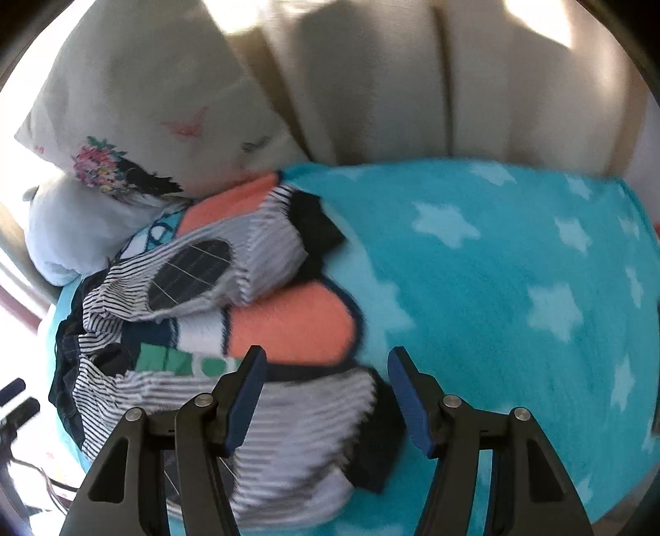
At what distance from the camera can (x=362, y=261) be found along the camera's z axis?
19.0 centimetres

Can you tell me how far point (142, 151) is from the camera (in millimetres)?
173

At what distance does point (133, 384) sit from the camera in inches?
6.56

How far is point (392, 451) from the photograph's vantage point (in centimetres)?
11.5

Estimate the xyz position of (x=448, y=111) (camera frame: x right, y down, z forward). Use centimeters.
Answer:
(13.6, -19.0, 20.9)

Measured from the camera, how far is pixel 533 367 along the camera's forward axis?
0.115 meters

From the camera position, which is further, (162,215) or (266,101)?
(162,215)

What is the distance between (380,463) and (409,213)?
189mm

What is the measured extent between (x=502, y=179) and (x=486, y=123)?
76 mm

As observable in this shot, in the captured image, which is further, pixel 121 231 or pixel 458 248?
pixel 121 231

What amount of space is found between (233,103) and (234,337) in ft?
0.659

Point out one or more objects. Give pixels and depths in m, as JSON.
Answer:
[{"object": "beige headboard", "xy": [413, 83], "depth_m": 0.188}, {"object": "pants", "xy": [289, 433], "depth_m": 0.124}, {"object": "blanket", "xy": [516, 289], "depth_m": 0.147}]

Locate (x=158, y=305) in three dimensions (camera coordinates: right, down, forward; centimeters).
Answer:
(-16.0, 2.2, 20.4)

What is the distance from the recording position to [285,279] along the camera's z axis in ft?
0.605

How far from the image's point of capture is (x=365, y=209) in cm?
21.7

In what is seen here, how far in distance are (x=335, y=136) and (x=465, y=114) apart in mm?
157

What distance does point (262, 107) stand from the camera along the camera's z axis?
19.6cm

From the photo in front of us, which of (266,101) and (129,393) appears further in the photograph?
(266,101)
